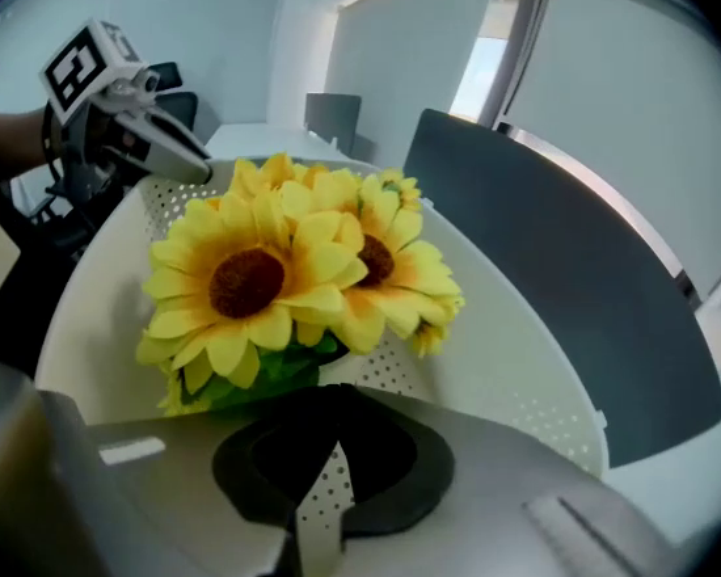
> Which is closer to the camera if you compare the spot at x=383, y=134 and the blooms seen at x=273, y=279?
Should be the blooms seen at x=273, y=279.
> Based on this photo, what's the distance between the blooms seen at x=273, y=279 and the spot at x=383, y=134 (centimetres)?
I'd say 97 centimetres.
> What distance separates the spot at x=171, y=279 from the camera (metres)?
0.07 metres from the camera.
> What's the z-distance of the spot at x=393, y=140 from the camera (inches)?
Roughly 28 inches.
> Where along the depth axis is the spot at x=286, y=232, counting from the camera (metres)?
0.09 metres from the camera.
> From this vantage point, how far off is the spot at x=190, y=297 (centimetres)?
7 centimetres.
